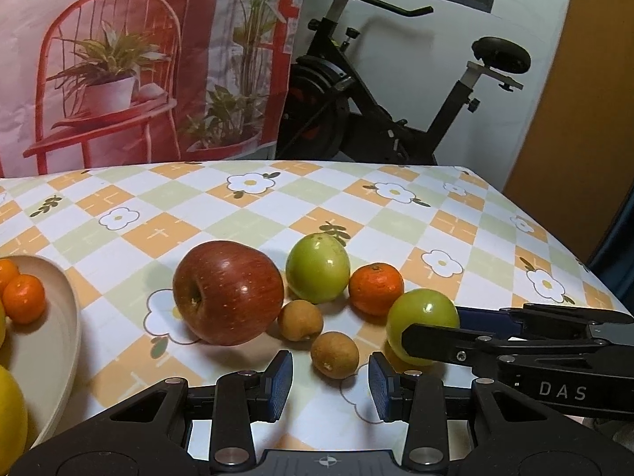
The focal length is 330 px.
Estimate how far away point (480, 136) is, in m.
1.182
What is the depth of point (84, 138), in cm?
57.0
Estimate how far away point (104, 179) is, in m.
0.324
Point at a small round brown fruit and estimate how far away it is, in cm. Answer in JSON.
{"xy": [334, 352], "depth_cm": 18.0}
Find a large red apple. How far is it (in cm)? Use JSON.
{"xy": [228, 290], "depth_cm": 16.5}
